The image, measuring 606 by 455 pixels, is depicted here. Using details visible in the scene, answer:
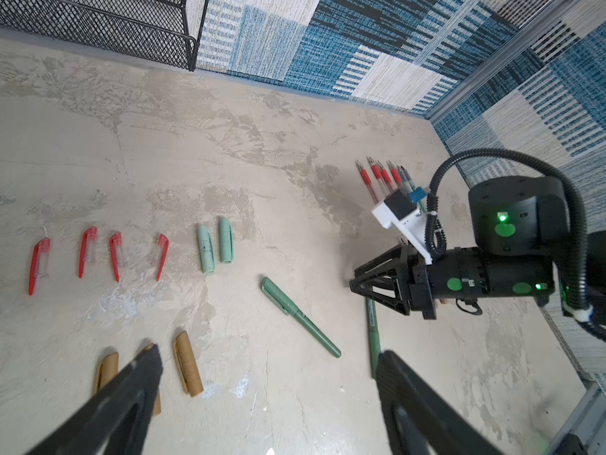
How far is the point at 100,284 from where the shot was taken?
0.789 feet

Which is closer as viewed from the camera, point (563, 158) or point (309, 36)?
point (309, 36)

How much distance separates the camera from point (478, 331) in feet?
1.762

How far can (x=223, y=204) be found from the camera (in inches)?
13.86

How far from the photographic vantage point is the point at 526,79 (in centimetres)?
71.5

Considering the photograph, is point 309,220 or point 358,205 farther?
point 358,205

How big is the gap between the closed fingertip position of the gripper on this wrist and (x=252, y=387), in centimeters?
22.8

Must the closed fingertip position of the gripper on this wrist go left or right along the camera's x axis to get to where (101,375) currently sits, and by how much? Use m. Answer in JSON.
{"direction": "left", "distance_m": 0.169}

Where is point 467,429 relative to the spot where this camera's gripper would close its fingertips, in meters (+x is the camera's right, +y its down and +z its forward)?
(0.049, -0.008, -0.033)

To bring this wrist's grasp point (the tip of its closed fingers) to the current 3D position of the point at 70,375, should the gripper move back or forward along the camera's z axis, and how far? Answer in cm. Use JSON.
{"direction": "forward", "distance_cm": 11.0}

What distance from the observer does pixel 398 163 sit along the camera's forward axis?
0.647 metres

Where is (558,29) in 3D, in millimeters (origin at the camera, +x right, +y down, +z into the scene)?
(582, -429, 666)

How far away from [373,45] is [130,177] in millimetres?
564

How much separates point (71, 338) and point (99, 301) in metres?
0.036

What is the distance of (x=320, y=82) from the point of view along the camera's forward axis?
1.993ft

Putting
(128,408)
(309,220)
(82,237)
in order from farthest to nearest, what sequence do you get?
(309,220)
(82,237)
(128,408)

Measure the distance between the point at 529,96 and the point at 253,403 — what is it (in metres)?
0.896

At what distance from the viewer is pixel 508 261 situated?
0.312 metres

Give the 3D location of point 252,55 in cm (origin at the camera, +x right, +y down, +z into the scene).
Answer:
(-10.2, -31.7, 48.4)

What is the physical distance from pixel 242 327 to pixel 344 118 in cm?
49.7

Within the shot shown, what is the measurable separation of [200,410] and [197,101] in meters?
0.407

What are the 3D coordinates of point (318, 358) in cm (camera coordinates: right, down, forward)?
(1.7, 15.8, 34.0)

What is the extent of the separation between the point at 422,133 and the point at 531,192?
0.582m

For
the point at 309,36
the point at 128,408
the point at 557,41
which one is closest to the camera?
the point at 128,408

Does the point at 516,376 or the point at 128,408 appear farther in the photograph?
the point at 516,376

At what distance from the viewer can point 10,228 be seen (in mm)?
216

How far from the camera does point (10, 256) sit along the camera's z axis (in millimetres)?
209
